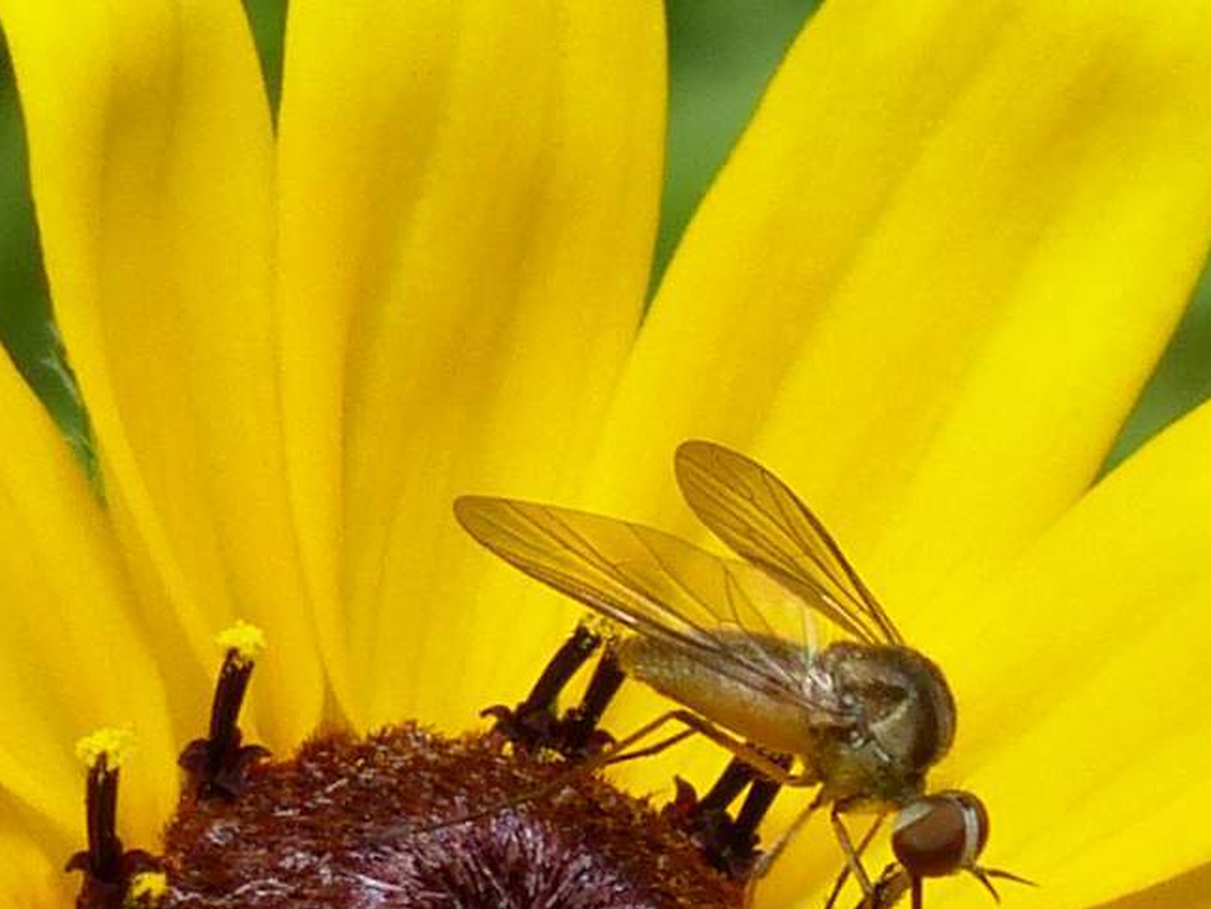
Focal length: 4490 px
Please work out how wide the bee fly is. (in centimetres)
0.6 centimetres
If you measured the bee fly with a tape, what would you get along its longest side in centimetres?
1.2 centimetres
